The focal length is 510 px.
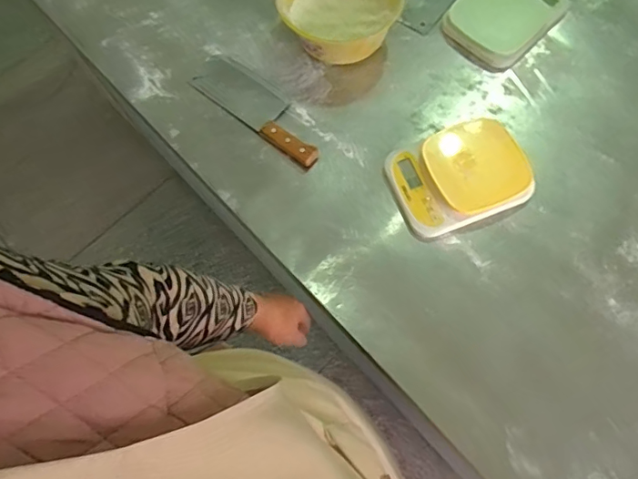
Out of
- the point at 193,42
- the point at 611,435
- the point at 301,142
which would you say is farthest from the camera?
the point at 193,42

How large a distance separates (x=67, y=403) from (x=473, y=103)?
0.757 meters

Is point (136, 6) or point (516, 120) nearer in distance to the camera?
point (516, 120)

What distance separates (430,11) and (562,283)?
0.510m

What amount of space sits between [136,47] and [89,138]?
35.88 inches

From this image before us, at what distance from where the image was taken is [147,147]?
1.586 metres

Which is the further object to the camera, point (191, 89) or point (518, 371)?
point (191, 89)

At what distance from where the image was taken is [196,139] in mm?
831

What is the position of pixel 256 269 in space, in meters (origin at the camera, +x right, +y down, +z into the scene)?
(-0.184, 0.084, 1.535)

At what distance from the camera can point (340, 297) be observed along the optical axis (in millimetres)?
730

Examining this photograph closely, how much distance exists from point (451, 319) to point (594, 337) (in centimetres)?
18.7

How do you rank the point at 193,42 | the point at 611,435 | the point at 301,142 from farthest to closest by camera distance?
the point at 193,42
the point at 301,142
the point at 611,435

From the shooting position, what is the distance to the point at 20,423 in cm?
19.7

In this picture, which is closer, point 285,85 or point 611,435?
point 611,435

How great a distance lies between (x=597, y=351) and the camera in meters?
0.669

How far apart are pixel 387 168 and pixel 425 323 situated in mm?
236

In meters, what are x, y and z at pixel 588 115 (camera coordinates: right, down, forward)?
(0.430, -0.198, 0.785)

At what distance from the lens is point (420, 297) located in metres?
0.717

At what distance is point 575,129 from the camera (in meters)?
0.780

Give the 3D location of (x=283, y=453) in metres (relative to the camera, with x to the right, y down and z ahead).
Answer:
(-0.017, 0.107, 0.268)

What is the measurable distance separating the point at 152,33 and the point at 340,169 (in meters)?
0.438

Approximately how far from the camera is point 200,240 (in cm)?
157.4

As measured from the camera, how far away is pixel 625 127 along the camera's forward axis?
773mm
